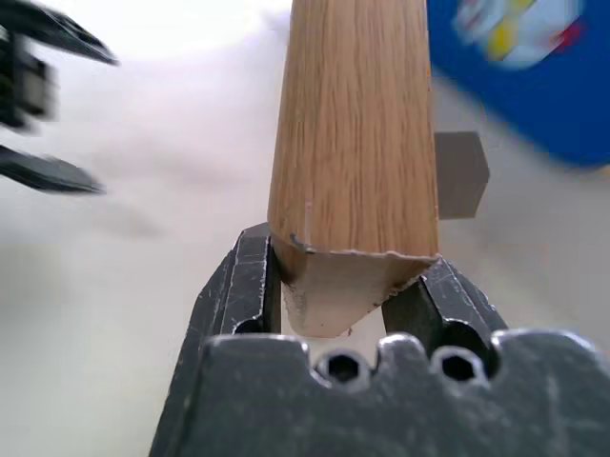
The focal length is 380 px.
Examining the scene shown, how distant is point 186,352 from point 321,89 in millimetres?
51

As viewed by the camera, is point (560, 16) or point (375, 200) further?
point (560, 16)

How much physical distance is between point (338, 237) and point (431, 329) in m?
0.02

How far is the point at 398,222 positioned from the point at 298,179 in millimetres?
18

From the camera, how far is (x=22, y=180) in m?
0.19

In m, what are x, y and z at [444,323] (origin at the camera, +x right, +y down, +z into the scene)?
(0.025, 0.016, 0.064)

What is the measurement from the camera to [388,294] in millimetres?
76

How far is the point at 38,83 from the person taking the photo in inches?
8.46

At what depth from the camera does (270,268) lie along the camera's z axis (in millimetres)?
73

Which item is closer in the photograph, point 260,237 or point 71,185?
point 260,237

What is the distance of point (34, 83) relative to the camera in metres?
0.21

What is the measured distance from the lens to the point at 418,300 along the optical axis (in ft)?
0.23

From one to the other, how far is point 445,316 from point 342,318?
4.9cm

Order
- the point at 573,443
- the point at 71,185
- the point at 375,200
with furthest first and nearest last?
the point at 71,185 → the point at 375,200 → the point at 573,443

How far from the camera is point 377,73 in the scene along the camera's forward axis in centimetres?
7.0

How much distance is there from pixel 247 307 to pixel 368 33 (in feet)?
0.18

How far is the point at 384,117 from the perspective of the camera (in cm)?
6.8

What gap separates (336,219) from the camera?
0.200 feet

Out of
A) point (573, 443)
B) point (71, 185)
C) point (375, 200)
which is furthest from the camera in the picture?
point (71, 185)

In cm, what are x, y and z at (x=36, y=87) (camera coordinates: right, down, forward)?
(-15.1, -8.1, 21.3)

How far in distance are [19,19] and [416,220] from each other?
238 millimetres

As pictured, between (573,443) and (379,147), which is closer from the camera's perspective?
(573,443)

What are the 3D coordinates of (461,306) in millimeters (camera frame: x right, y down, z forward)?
(29, 14, 67)
